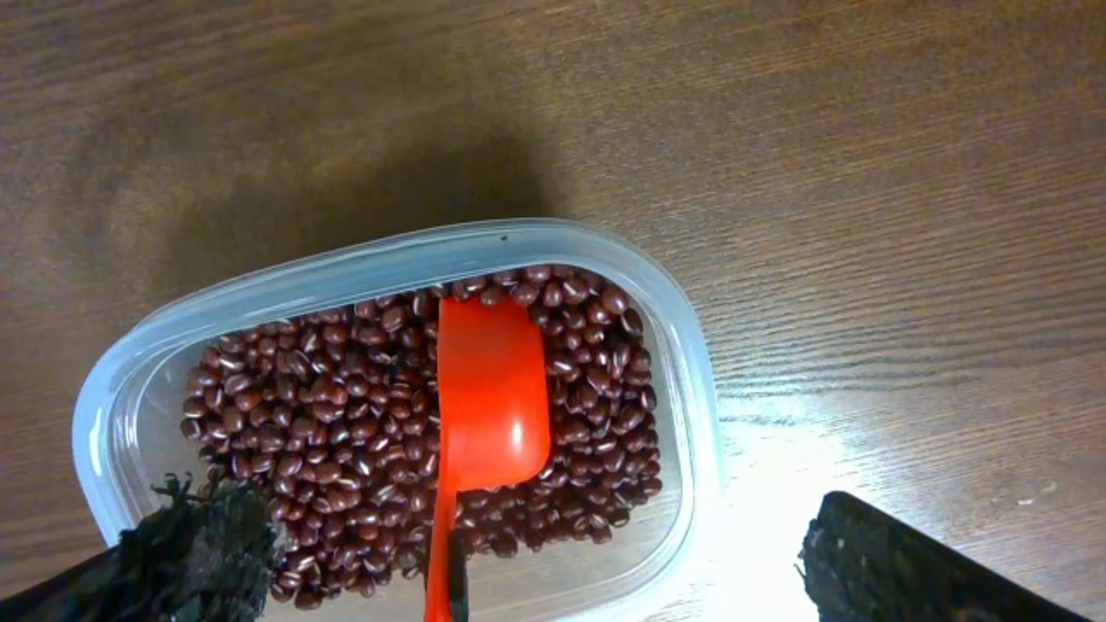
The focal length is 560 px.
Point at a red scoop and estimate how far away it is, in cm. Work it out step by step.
Location: (493, 389)
Endpoints: (438, 458), (545, 463)
Apparent span = sqrt((545 - 438)**2 + (463 - 458)**2) = 107 px
Real span ~ 2.9 cm
Distance from the camera = focal length * real span / apparent span = 560 * 2.9 / 107 = 15.2 cm
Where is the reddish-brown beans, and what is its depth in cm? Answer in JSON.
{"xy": [311, 415], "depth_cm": 16.3}
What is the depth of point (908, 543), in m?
0.072
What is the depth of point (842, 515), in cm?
8.6
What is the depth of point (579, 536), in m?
0.176
